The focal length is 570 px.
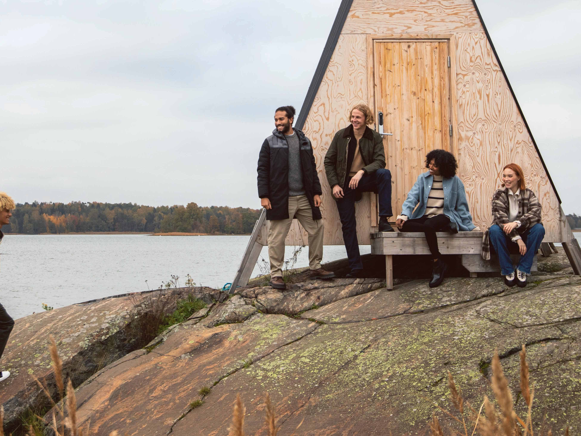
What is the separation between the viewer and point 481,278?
680cm

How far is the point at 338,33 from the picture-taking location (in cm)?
821

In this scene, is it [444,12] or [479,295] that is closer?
[479,295]

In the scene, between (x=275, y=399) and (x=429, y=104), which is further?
(x=429, y=104)

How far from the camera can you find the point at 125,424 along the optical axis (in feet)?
15.2

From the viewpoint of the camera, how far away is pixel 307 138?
7.78 m

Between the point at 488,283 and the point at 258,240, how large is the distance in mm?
3125

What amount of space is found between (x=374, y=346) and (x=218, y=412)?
1581mm

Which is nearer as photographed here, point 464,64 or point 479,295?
point 479,295

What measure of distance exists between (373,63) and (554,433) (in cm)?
583

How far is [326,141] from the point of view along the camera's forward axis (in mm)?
8206

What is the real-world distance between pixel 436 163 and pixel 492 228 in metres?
1.03

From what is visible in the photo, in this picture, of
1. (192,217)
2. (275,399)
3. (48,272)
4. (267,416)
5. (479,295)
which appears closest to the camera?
(267,416)

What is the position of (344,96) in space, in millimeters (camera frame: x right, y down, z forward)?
(770, -1743, 8211)

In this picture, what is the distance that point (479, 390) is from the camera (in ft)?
13.9

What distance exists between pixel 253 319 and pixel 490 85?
4817 mm

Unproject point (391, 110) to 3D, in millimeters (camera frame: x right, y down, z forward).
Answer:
(1450, -1543, 8252)

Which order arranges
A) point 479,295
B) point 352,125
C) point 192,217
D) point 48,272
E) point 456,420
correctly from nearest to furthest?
point 456,420 → point 479,295 → point 352,125 → point 48,272 → point 192,217

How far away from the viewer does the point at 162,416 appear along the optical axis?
4.64 m

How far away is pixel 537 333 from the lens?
4.95m

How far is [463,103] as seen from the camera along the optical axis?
27.2 ft

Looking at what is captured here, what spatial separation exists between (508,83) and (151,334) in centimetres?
606

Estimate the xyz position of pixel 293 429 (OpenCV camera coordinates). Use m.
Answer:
(0.02, 1.51, 4.09)
